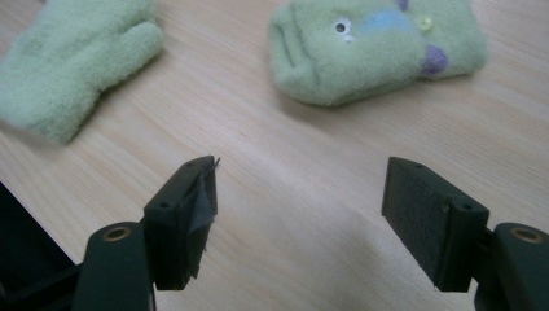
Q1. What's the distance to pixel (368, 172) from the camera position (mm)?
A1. Roughly 135 millimetres from the viewpoint.

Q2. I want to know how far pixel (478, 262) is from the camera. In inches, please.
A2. Roughly 2.5 inches from the viewpoint.

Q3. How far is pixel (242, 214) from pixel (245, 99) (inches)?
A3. ~2.6 inches

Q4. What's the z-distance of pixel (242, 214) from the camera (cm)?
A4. The camera is 12.7 centimetres from pixel (242, 214).

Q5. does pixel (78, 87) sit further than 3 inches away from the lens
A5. Yes.

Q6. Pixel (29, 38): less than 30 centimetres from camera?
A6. Yes.

